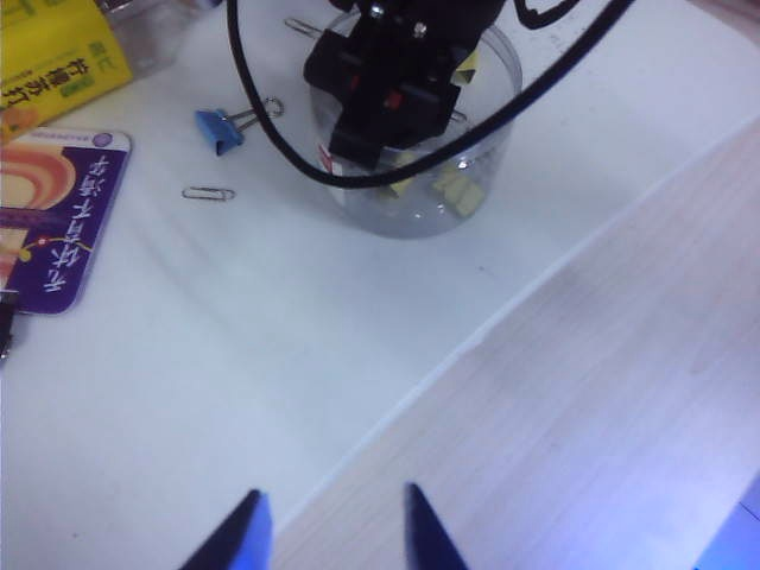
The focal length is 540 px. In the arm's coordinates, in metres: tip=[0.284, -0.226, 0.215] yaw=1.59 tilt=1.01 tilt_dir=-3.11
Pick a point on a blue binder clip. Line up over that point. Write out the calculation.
Blue binder clip: at (219, 128)
Spot straight below the gripper: (371, 556)
Offset right in the image ≈ -0.090 m
Offset up in the image ≈ 0.210 m
Image right, in the arm's axes = (cos(yaw), sin(yaw)) = (cos(1.59), sin(1.59)) = (-0.019, 1.000)
Image up, in the arm's axes = (-sin(yaw), cos(yaw)) = (-1.000, -0.019)
Move = offset right * image right + offset up * image up = -0.090 * (-0.019, 1.000) + 0.210 * (-1.000, -0.019) = (-0.208, -0.094) m
Target = tip + move = (0.284, -0.226) + (-0.208, -0.094) = (0.076, -0.320) m
Length of the move = sqrt((-0.208)^2 + (-0.094)^2) = 0.228 m
Lined up before moving (within 0.02 m)? 0.228 >= 0.02, so no
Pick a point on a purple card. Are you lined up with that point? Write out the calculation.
Purple card: at (54, 220)
Spot straight below the gripper: (371, 556)
Offset right in the image ≈ -0.166 m
Offset up in the image ≈ 0.148 m
Image right, in the arm's axes = (cos(yaw), sin(yaw)) = (cos(1.59), sin(1.59)) = (-0.019, 1.000)
Image up, in the arm's axes = (-sin(yaw), cos(yaw)) = (-1.000, -0.019)
Move = offset right * image right + offset up * image up = -0.166 * (-0.019, 1.000) + 0.148 * (-1.000, -0.019) = (-0.145, -0.169) m
Target = tip + move = (0.284, -0.226) + (-0.145, -0.169) = (0.139, -0.395) m
Length of the move = sqrt((-0.145)^2 + (-0.169)^2) = 0.223 m
Lined up (within 0.02 m)? 0.223 >= 0.02, so no
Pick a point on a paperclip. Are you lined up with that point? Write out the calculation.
Paperclip: at (209, 191)
Spot straight below the gripper: (371, 556)
Offset right in the image ≈ -0.092 m
Offset up in the image ≈ 0.173 m
Image right, in the arm's axes = (cos(yaw), sin(yaw)) = (cos(1.59), sin(1.59)) = (-0.019, 1.000)
Image up, in the arm's axes = (-sin(yaw), cos(yaw)) = (-1.000, -0.019)
Move = offset right * image right + offset up * image up = -0.092 * (-0.019, 1.000) + 0.173 * (-1.000, -0.019) = (-0.171, -0.095) m
Target = tip + move = (0.284, -0.226) + (-0.171, -0.095) = (0.113, -0.321) m
Length of the move = sqrt((-0.171)^2 + (-0.095)^2) = 0.196 m
Lined up (within 0.02 m)? 0.196 >= 0.02, so no
